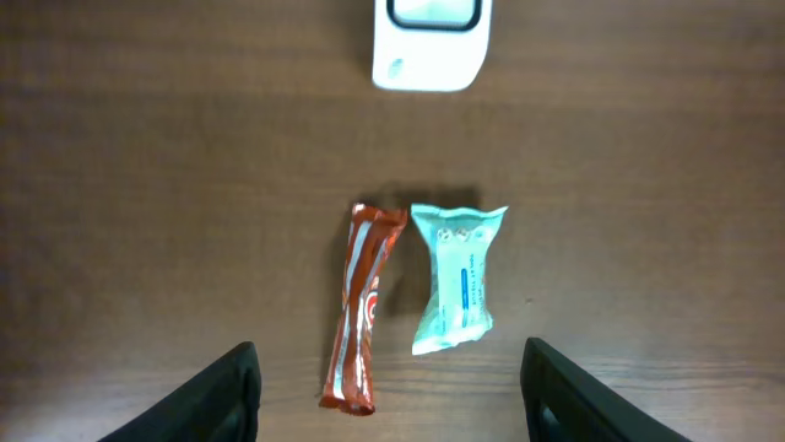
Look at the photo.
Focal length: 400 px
The lateral offset of the white scanner from the gripper fingertips is 29 mm to the right.
Aiming the end effector at the white scanner requires, in the camera image, a move up.
Looking through the camera, the white scanner is about 313 mm away.
